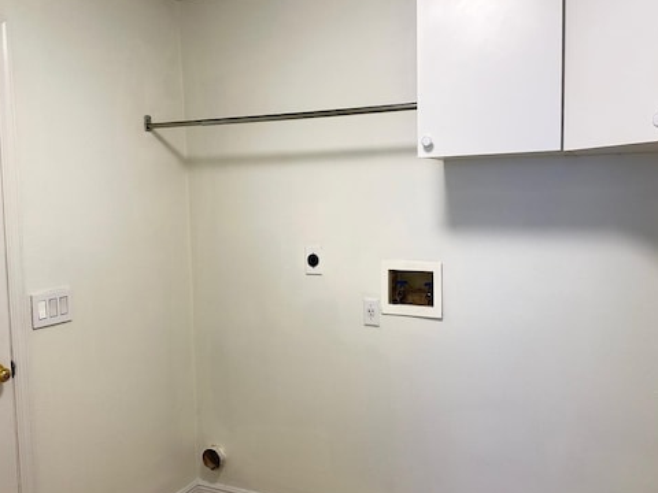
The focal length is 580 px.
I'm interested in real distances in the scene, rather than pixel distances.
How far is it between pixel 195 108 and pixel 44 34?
722 millimetres

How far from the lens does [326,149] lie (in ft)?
7.91

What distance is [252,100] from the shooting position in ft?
8.35

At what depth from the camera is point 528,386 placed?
2.12 m

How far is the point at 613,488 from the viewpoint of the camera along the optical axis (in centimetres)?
201

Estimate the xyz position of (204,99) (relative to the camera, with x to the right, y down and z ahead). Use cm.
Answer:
(-56, -66, 265)

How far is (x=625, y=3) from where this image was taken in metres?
1.44

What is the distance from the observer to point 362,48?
7.56 feet

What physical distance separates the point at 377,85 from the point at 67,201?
1.25m

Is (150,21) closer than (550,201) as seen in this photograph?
No

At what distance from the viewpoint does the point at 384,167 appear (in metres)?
2.30

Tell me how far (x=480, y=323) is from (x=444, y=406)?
363 millimetres

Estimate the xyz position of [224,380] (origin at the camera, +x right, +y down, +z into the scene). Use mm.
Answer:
(-484, 619, 2723)

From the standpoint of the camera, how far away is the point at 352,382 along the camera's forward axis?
2432 millimetres

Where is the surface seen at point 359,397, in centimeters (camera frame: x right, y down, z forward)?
(13, 63, 242)

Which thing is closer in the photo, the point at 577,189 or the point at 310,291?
the point at 577,189

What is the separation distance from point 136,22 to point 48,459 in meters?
1.73

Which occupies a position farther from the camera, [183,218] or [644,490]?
[183,218]

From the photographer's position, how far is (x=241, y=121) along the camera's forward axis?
2.28 meters

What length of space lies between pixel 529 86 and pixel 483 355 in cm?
100

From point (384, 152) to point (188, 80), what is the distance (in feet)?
3.32
